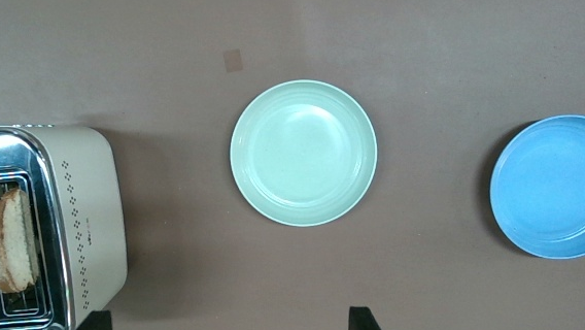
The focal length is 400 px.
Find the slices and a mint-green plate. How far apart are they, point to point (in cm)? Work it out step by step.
Slices: at (13, 240), depth ~ 37.6 cm
Mint-green plate: at (304, 153), depth ~ 56.0 cm
Difference across the image ~ 30.9 cm
Depth difference = 56.0 - 37.6 = 18.4 cm
Straight-line distance = sqrt(difference across the image**2 + depth difference**2) = sqrt(30.9**2 + 18.4**2) = 36.0 cm
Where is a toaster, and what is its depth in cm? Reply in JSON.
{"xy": [84, 213], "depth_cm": 45.6}
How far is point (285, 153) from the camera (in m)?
0.560
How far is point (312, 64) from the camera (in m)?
0.555
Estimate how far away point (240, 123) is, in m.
0.543
